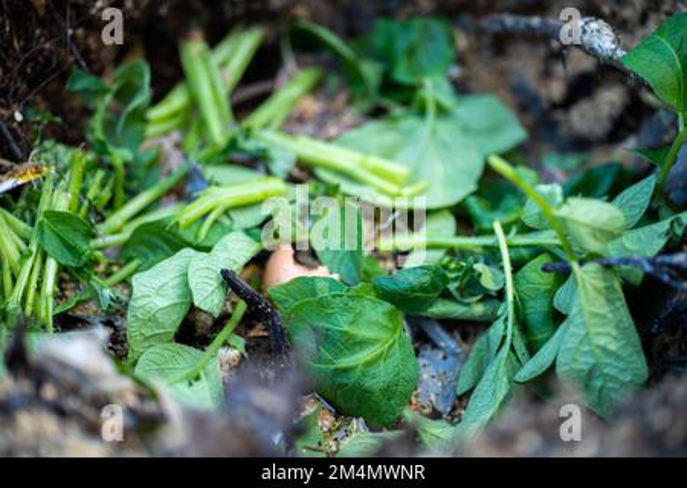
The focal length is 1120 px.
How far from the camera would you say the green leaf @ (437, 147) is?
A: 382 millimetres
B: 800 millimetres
B
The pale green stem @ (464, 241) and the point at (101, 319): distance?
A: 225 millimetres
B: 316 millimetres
A
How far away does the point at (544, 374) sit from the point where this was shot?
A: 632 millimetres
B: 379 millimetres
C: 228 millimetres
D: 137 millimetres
A
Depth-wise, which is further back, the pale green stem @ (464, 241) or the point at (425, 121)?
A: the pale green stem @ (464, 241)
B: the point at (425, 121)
B
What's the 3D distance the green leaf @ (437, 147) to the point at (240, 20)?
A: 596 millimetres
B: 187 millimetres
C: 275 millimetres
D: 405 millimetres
B
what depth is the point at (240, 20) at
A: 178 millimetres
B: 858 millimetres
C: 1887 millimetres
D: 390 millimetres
B
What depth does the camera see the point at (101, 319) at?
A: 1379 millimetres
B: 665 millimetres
B
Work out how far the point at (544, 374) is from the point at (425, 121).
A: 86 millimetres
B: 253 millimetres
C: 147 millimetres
B
